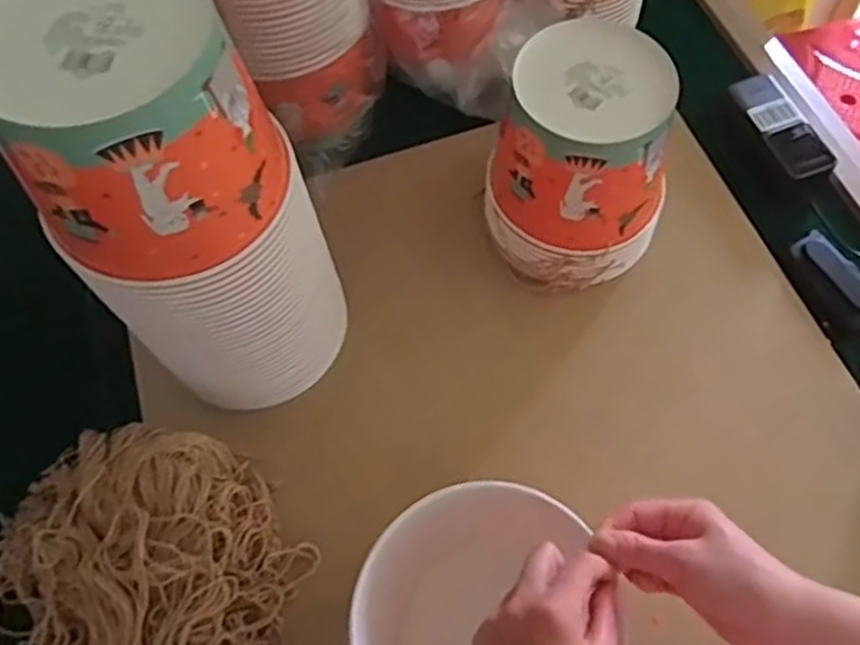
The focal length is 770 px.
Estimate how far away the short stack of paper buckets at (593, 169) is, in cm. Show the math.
Endpoints: (617, 23), (550, 286)
Physical span ≈ 23.7 cm
Span in the image = √((617 - 550)² + (286 - 23)²) = 271 px
Depth = focal length · physical span / span in the image = 770 · 23.7 / 271 = 67.3 cm
